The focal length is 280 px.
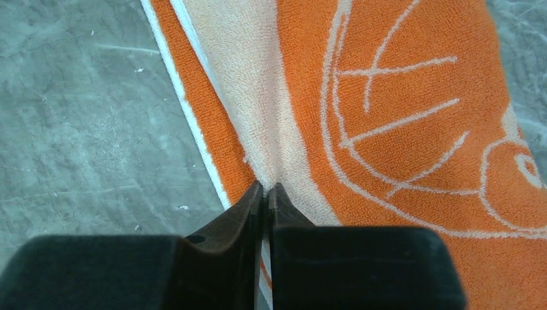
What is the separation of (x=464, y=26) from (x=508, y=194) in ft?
0.34

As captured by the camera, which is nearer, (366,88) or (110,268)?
(110,268)

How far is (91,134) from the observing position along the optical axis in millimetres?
143

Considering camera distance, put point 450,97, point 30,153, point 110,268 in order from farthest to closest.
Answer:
1. point 450,97
2. point 30,153
3. point 110,268

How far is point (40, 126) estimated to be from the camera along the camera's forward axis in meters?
0.14

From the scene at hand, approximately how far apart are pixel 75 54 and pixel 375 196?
17.6cm

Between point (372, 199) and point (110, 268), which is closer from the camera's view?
point (110, 268)

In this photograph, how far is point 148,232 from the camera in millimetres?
148

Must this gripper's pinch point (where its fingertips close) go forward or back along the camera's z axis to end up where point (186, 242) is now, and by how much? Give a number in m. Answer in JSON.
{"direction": "back", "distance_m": 0.109}

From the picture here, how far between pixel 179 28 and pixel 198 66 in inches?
0.88

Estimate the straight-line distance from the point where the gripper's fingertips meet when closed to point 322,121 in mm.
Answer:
47

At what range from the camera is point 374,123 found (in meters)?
0.16

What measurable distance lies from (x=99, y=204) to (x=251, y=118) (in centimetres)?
9.1

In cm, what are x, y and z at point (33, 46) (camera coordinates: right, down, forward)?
(-12.3, -5.4, 14.0)

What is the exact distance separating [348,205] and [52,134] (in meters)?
0.16

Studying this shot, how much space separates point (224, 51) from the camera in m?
0.14

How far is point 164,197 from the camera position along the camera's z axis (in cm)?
14.8

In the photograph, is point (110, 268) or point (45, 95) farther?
point (45, 95)

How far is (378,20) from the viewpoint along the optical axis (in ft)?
0.51

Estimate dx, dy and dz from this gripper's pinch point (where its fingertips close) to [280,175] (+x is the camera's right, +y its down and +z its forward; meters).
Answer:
(0.007, -0.007, 0.001)

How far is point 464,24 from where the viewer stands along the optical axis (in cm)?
16.1

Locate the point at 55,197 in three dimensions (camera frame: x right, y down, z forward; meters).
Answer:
(-0.114, 0.022, 0.141)

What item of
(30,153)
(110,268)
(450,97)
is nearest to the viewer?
(110,268)

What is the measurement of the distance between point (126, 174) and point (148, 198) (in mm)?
17

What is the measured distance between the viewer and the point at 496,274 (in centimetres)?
16.4

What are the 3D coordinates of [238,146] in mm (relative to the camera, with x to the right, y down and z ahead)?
(-21, -4, 148)

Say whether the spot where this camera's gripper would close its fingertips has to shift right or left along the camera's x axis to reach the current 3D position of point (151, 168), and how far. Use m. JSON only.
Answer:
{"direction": "left", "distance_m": 0.062}
